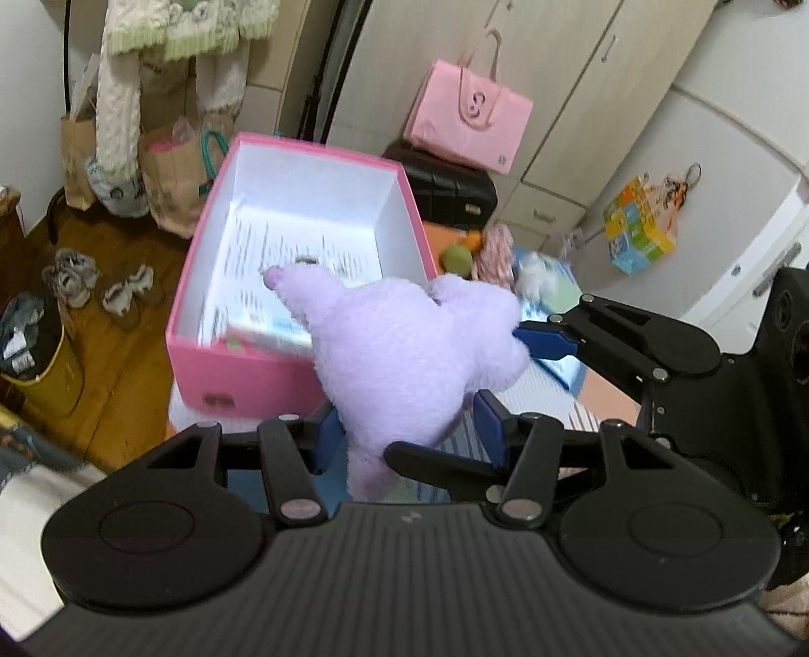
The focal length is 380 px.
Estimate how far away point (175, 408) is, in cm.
26.5
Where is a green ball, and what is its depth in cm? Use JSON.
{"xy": [456, 259], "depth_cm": 48.2}
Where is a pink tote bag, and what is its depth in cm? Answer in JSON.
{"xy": [464, 117], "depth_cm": 93.7}
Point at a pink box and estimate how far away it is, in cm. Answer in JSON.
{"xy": [284, 199], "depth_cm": 43.2}
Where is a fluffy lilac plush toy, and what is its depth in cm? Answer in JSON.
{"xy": [403, 352], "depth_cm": 13.2}
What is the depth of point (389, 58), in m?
0.888
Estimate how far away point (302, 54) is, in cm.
97.1
